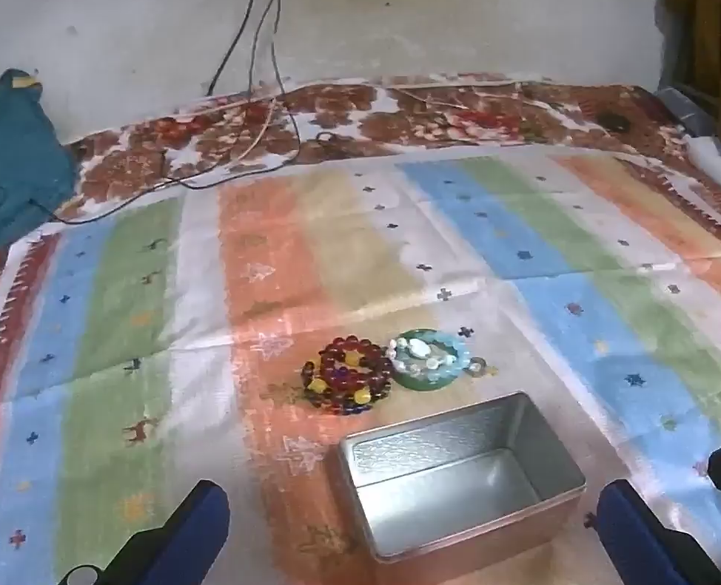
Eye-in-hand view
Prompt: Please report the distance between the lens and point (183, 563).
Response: 3.2 in or so.

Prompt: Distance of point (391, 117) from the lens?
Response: It's about 37.6 in away.

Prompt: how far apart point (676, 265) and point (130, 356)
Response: The distance is about 28.9 in.

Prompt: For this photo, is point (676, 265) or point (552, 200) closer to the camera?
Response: That's point (676, 265).

